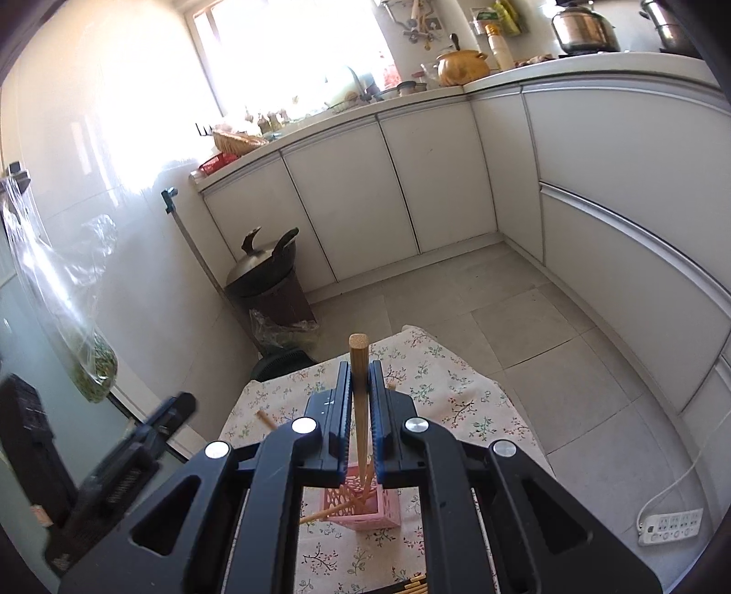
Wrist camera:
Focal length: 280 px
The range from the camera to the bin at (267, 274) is 37 in.
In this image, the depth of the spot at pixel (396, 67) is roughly 47 in.
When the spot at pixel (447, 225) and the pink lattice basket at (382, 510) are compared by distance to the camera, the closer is the pink lattice basket at (382, 510).
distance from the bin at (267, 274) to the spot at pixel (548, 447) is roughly 39 in
